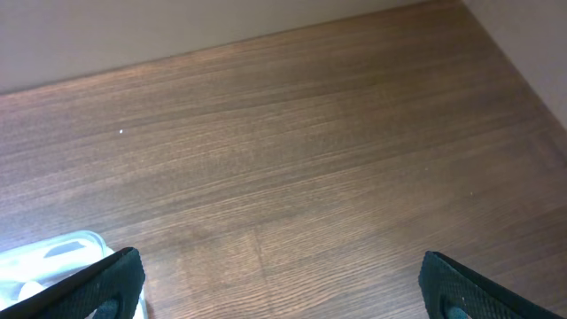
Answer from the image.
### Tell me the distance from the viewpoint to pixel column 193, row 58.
43.9 cm

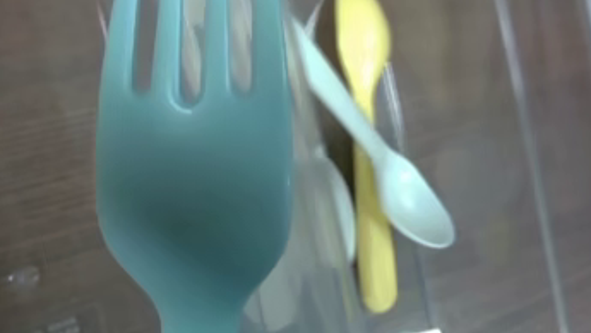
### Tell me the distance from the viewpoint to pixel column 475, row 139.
32.7 cm

